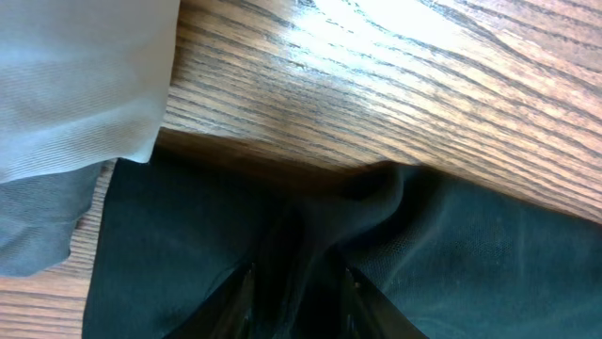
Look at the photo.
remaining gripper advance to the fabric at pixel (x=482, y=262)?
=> 4.4cm
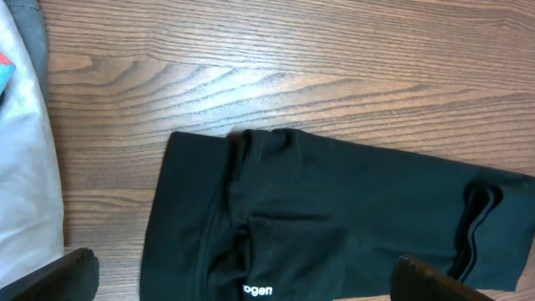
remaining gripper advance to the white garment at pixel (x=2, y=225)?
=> 10.8cm
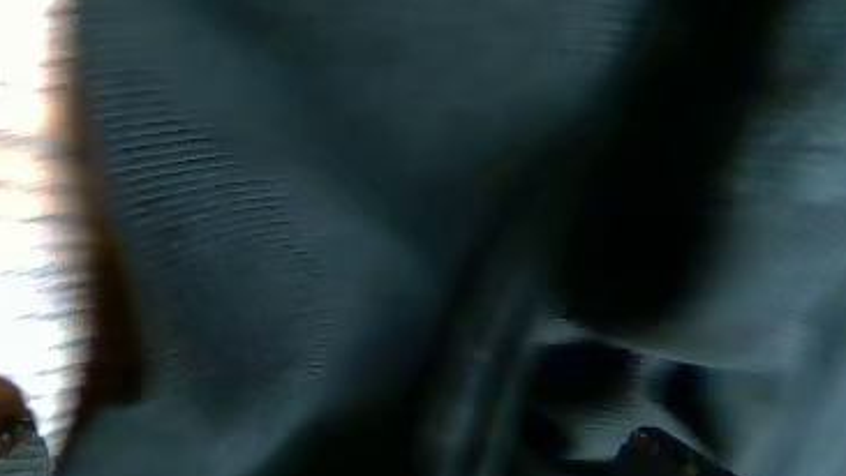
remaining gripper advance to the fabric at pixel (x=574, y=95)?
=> 4.5cm
